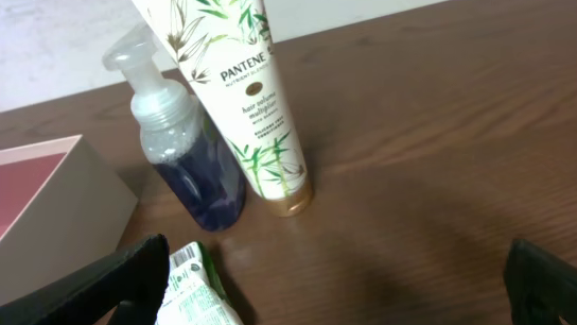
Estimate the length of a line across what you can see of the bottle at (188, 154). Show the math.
True size: about 16.8 cm
Edge pixels: (115, 44), (234, 222)
Size in pixels = sqrt((234 - 115)^2 + (222 - 44)^2) = 214 px
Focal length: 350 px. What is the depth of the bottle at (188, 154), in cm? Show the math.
Distance = focal length * true size / size in pixels = 350 * 16.8 / 214 = 27.5 cm
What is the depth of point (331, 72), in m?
0.479
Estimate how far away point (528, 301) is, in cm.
8.5
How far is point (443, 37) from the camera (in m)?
0.493
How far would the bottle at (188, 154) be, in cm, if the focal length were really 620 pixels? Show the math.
Distance = focal length * true size / size in pixels = 620 * 16.8 / 214 = 48.7 cm
